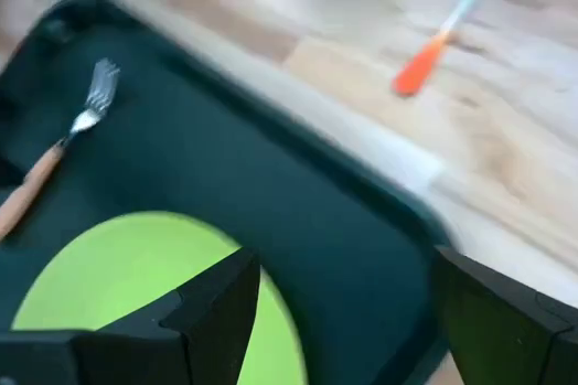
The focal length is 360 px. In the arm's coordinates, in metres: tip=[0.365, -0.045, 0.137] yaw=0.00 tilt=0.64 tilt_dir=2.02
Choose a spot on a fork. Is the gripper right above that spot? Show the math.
Fork: at (0, 225)
Going straight down, the gripper lands at: (393, 270)
Offset right in the image ≈ -0.354 m
Offset up in the image ≈ 0.041 m
Image right, in the arm's axes = (cos(yaw), sin(yaw)) = (cos(0.00), sin(0.00)) = (1.000, 0.000)
Image up, in the arm's axes = (-sin(yaw), cos(yaw)) = (0.000, 1.000)
Move = offset right · image right + offset up · image up = -0.354 · (1.000, 0.000) + 0.041 · (0.000, 1.000) = (-0.354, 0.041) m
Target = tip + move = (0.365, -0.045) + (-0.354, 0.041) = (0.011, -0.004) m
Length of the move = √((-0.354)² + 0.041²) = 0.356 m
Lined up (within 0.02 m)? 0.356 ≥ 0.02, so no
